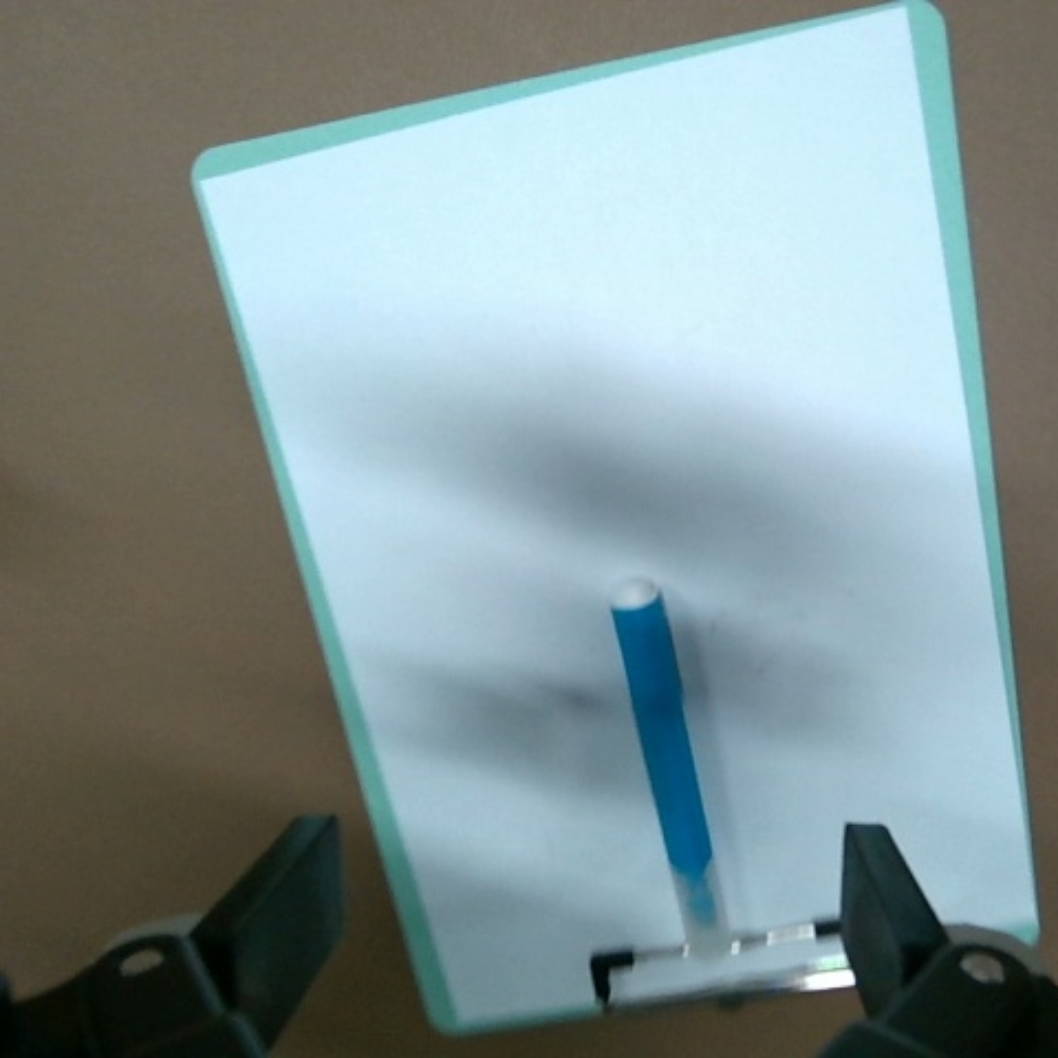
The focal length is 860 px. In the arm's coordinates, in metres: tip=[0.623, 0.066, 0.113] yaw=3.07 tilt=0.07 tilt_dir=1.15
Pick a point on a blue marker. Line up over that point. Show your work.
Blue marker: pixel (638, 607)
Going straight down, the gripper lands at: (626, 659)
Error right in the picture ≈ 0.005 m
Error up in the picture ≈ 0.016 m
Picture right, in the arm's axes = (cos(yaw), sin(yaw)) = (cos(3.07), sin(3.07)) = (-0.997, 0.072)
Picture up, in the arm's axes = (-sin(yaw), cos(yaw)) = (-0.072, -0.997)
Move = error right · picture right + error up · picture up = 0.005 · (-0.997, 0.072) + 0.016 · (-0.072, -0.997) = (-0.006, -0.016) m
Target = tip + move = (0.623, 0.066) + (-0.006, -0.016) = (0.617, 0.050) m
Distance to move = √((-0.006)² + (-0.016)²) = 0.017 m
Lined up to begin with (within 0.02 m)? 0.017 < 0.02, so yes
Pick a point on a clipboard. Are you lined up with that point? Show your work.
Clipboard: pixel (589, 329)
Going straight down, the gripper lands at: (626, 659)
Error right in the picture ≈ -0.009 m
Error up in the picture ≈ 0.102 m
Picture right, in the arm's axes = (cos(yaw), sin(yaw)) = (cos(3.07), sin(3.07)) = (-0.997, 0.072)
Picture up, in the arm's axes = (-sin(yaw), cos(yaw)) = (-0.072, -0.997)
Move = error right · picture right + error up · picture up = -0.009 · (-0.997, 0.072) + 0.102 · (-0.072, -0.997) = (0.002, -0.102) m
Target = tip + move = (0.623, 0.066) + (0.002, -0.102) = (0.625, -0.036) m
Distance to move = √(0.002² + (-0.102)²) = 0.102 m
Lined up (within 0.02 m)? 0.102 ≥ 0.02, so no
